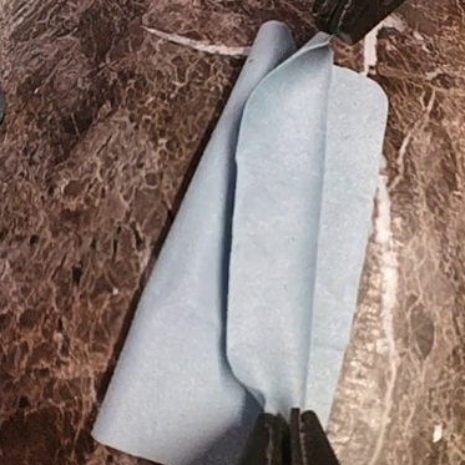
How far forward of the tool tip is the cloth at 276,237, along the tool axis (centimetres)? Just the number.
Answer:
4.0
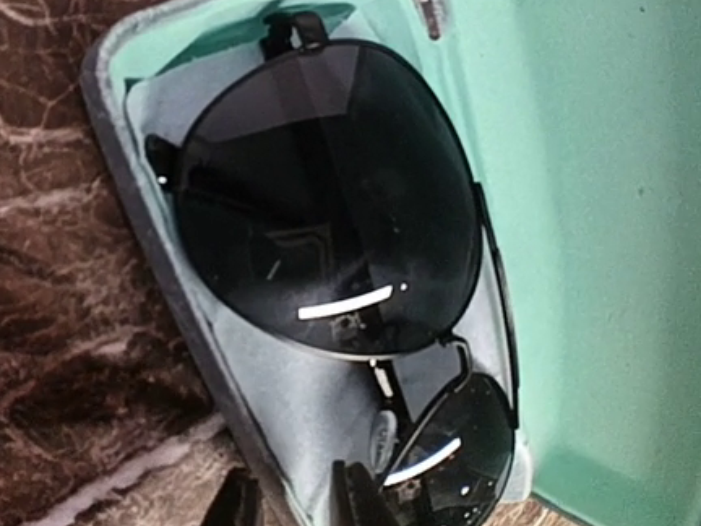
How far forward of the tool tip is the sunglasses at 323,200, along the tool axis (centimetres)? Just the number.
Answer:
2.1
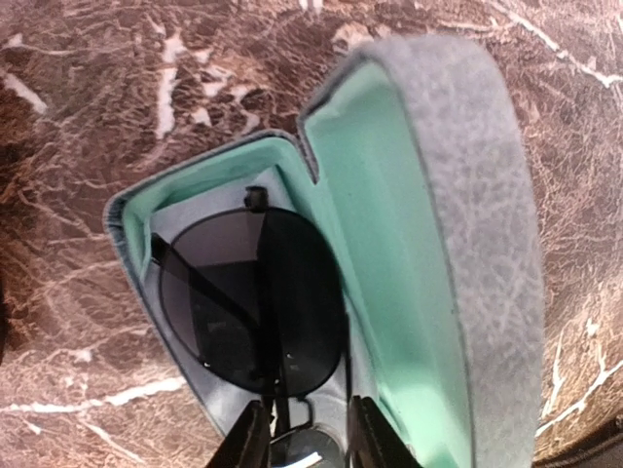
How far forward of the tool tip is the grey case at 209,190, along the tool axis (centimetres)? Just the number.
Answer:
4.3
